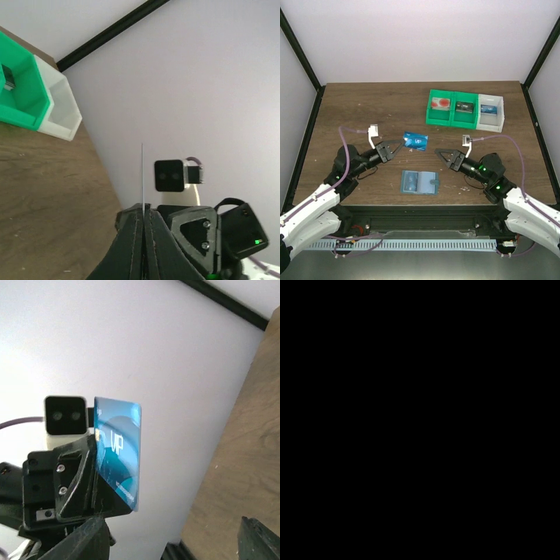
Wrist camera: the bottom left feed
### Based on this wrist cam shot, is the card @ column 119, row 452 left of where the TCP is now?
Yes

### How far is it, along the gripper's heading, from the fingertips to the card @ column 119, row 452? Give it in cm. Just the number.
5.9

